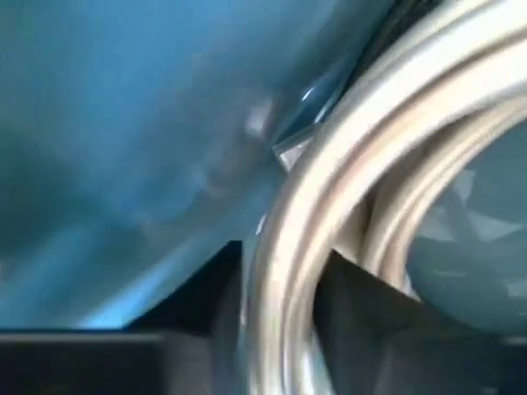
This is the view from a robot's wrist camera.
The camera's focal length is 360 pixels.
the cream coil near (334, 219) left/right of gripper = right
